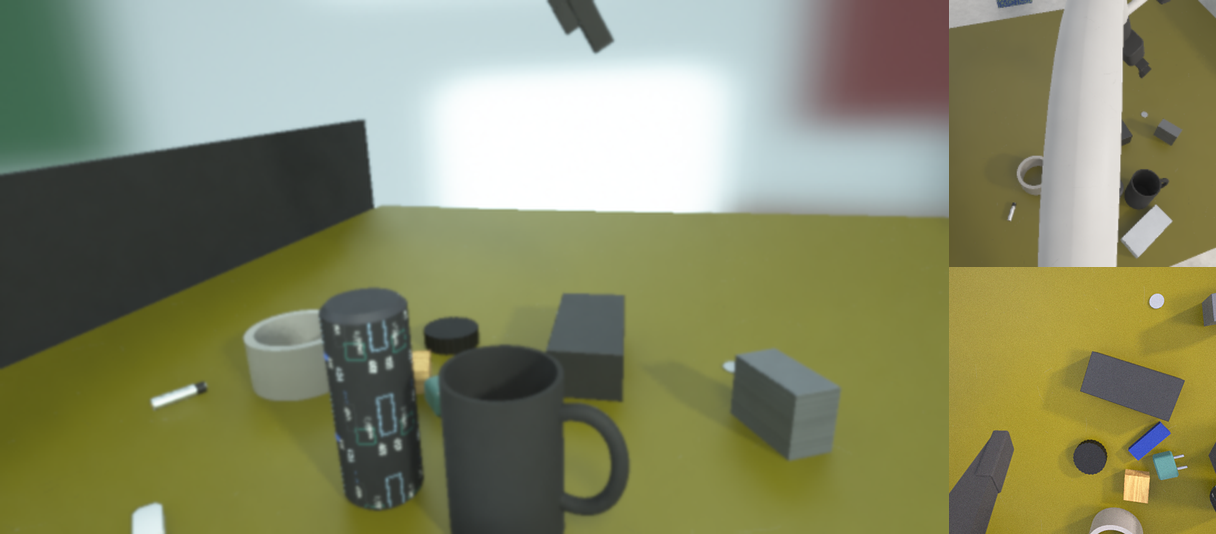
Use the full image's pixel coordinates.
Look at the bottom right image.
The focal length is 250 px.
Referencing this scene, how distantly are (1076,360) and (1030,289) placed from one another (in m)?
0.139

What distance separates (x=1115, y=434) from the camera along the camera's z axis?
1.364 ft

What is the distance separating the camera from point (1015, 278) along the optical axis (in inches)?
16.18

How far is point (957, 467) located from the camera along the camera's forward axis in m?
0.500

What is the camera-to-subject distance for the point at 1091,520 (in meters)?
0.452

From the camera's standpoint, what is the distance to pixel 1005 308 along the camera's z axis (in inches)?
16.65

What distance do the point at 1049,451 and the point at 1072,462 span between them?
46 mm

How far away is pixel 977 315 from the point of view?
0.437 meters

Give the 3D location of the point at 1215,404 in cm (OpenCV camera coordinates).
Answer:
(20.2, 0.6, 37.2)

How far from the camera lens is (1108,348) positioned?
1.295ft

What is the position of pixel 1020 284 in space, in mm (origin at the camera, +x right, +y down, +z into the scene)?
(-102, -192, 410)

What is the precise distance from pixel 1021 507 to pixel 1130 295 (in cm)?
42.8

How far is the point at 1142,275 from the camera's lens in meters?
0.366
